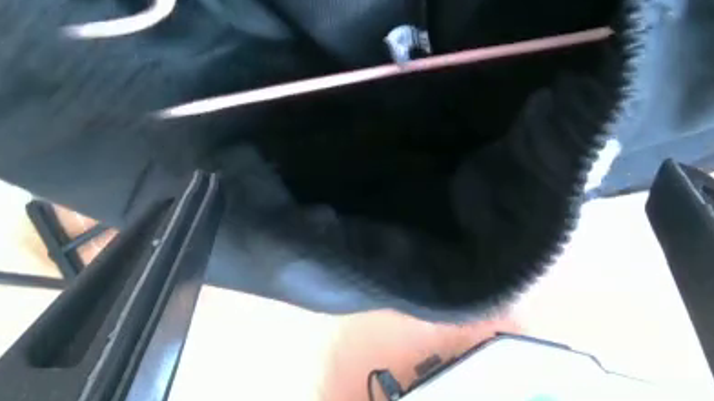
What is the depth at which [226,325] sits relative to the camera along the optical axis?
1210 mm

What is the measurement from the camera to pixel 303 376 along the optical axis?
1185 millimetres

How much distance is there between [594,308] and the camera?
3.974 feet

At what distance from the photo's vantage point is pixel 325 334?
47.30 inches

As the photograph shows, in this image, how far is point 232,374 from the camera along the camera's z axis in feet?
3.909

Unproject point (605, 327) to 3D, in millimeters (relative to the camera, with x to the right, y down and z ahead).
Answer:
(525, 266, 1201)

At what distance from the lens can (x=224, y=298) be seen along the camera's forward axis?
1216 mm

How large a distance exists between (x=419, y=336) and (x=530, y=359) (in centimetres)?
29.4

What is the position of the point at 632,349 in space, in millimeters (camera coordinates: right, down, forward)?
(578, 309, 1187)

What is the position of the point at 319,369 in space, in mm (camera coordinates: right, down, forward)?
(-71, 338, 1187)

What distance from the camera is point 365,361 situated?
1.184 metres

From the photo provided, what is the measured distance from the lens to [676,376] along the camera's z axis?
1.166 meters

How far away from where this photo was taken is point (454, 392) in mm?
939
